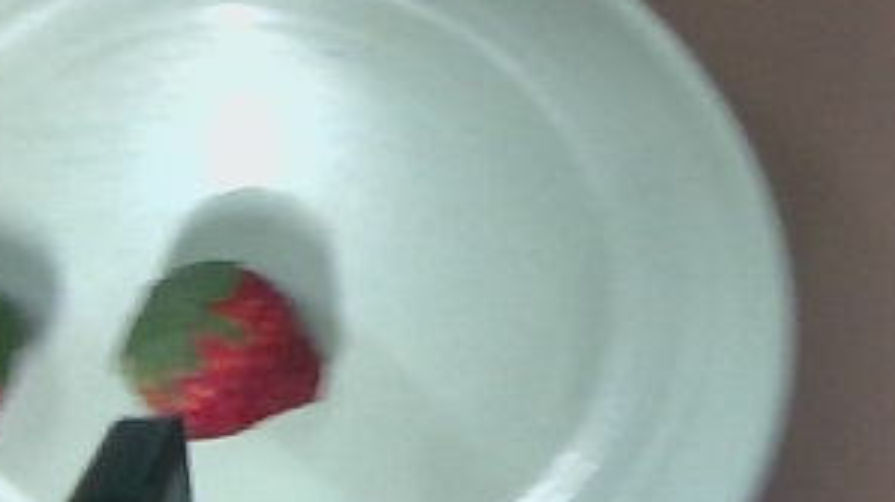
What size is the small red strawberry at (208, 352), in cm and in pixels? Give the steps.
Actual size ≈ 3.0 cm
Edge pixels: (136, 389), (292, 311)
Apparent size = √((292 − 136)² + (389 − 311)²) = 174 px
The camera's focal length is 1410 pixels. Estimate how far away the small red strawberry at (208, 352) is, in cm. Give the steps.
Distance from the camera = focal length × actual size / apparent size = 1410 × 3.0 / 174 = 24.3 cm
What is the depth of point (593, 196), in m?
0.248
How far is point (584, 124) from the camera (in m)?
0.239
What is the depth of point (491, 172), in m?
0.250
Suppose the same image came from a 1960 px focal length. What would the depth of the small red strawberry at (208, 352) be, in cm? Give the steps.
Distance from the camera = focal length × actual size / apparent size = 1960 × 3.0 / 174 = 33.8 cm
